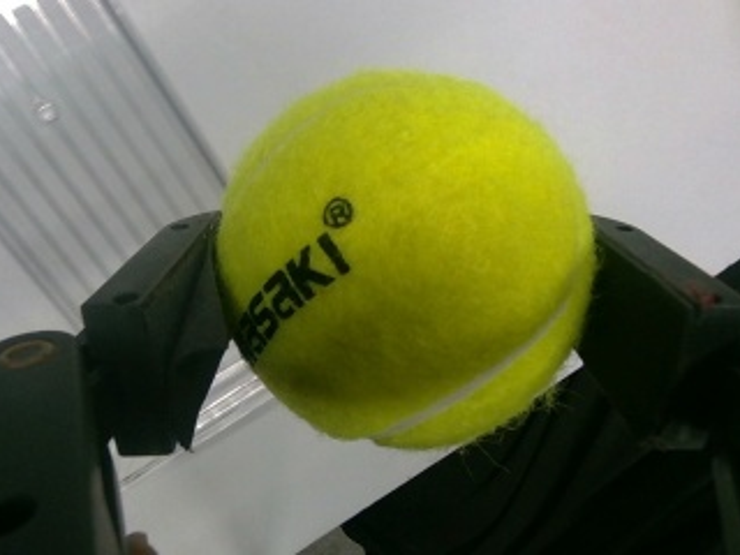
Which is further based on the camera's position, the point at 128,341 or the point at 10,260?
the point at 10,260

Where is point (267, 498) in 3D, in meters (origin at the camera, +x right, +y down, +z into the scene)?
(-0.055, 0.117, 0.265)

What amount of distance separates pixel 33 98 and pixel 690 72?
326 millimetres

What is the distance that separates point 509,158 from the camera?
7.9 centimetres

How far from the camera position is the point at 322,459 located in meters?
0.27

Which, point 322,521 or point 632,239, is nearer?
point 632,239

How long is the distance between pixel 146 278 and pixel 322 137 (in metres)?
0.04

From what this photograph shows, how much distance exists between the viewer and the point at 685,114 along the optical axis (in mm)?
282

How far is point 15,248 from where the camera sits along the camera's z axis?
209 mm

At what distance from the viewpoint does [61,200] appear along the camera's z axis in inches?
8.26

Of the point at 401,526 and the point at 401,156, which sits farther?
the point at 401,526

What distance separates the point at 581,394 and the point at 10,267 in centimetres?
35.1

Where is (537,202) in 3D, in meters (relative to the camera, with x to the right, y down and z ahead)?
(0.027, -0.012, 0.080)

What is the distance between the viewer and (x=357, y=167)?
0.258 ft

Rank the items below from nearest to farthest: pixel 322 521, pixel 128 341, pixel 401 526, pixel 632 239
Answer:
1. pixel 128 341
2. pixel 632 239
3. pixel 322 521
4. pixel 401 526

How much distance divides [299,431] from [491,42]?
0.717 feet

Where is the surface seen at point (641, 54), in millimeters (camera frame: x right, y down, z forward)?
(146, -120, 267)

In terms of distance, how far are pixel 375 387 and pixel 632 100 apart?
262 mm

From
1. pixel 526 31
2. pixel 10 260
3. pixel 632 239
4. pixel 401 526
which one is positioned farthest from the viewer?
pixel 401 526

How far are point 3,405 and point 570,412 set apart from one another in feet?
1.20

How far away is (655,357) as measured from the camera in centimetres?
8.1

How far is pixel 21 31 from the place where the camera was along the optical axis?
0.19 metres

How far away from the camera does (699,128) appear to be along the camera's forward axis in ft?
0.94
